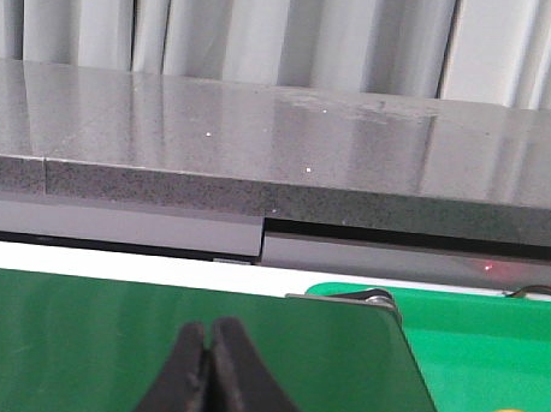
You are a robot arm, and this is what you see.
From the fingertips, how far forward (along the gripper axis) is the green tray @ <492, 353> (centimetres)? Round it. That'd be 32 centimetres.
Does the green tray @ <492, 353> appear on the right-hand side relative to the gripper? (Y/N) Y
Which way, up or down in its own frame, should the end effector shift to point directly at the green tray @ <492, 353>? It's down in the gripper's frame.
